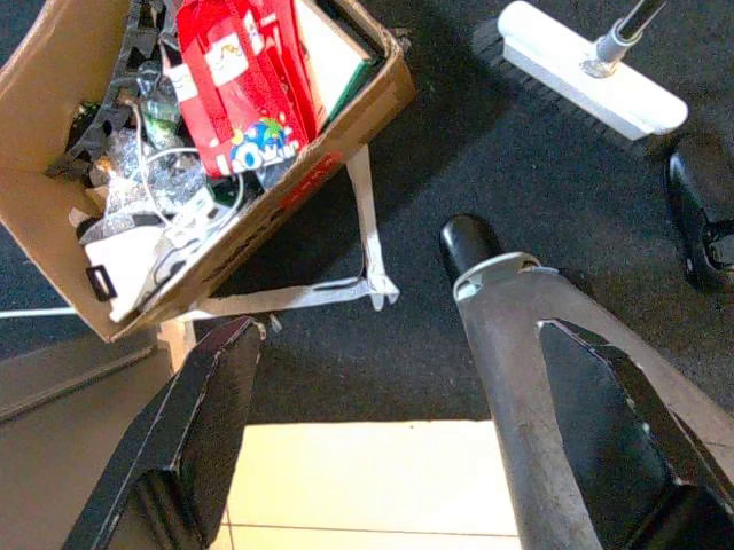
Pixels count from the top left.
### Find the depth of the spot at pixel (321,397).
0.694 m.

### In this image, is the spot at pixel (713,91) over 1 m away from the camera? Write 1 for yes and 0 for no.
0

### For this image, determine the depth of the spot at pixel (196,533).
0.075 m.

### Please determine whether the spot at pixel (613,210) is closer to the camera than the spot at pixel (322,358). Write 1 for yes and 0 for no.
1

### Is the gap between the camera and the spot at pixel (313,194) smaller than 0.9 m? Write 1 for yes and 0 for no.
1

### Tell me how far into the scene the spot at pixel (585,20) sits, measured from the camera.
0.563 m.

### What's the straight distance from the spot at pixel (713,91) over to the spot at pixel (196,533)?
0.689 m.

